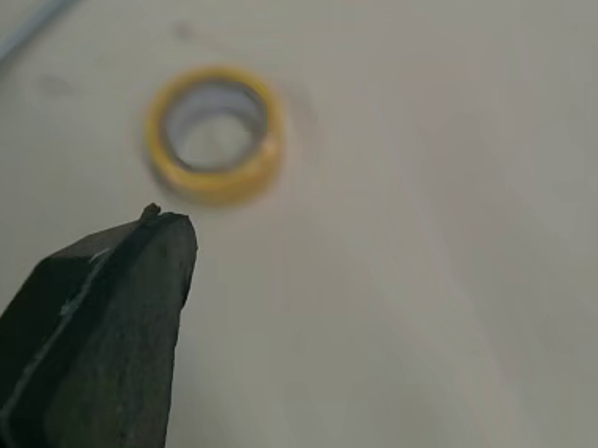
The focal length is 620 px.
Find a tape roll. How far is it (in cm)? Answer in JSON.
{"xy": [219, 93], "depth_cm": 20.5}
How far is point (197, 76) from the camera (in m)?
0.202
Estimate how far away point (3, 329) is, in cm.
6.1
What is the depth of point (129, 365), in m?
0.071
